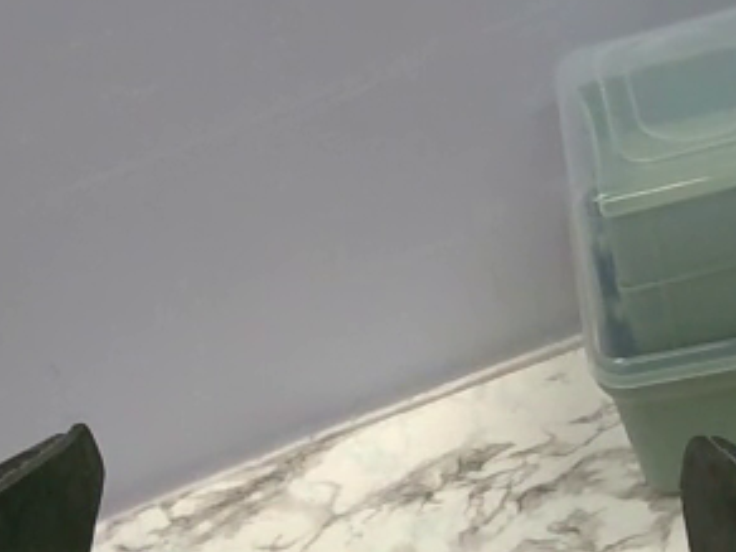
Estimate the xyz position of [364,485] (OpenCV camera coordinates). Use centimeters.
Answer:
(-0.2, 14.3, 67.0)

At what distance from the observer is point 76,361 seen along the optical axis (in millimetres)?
682

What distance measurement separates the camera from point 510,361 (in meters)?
0.719

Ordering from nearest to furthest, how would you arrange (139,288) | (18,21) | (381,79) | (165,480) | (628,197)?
(628,197) < (18,21) < (381,79) < (139,288) < (165,480)

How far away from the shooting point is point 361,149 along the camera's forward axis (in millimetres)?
637

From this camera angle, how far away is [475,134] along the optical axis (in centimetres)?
64.2

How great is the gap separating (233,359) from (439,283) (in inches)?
6.06

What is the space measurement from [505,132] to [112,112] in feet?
0.801

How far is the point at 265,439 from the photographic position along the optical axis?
0.732 m

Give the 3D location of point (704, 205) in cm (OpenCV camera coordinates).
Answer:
(16.0, -3.3, 46.1)

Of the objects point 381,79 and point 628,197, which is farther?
point 381,79

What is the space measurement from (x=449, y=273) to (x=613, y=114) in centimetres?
19.9

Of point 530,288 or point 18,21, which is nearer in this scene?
point 18,21

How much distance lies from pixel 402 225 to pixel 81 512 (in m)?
0.532

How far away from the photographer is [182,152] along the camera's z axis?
2.037 feet

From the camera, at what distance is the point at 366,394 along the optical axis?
28.68 inches

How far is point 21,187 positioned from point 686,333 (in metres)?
0.401

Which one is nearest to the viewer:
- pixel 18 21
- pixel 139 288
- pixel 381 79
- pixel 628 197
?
pixel 628 197

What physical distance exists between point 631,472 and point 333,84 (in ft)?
0.985

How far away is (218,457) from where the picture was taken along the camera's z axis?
73.5 centimetres

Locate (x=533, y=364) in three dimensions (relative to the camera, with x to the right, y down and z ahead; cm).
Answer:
(12.1, 6.5, 71.2)

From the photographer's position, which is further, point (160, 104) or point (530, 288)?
point (530, 288)

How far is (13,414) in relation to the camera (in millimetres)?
695
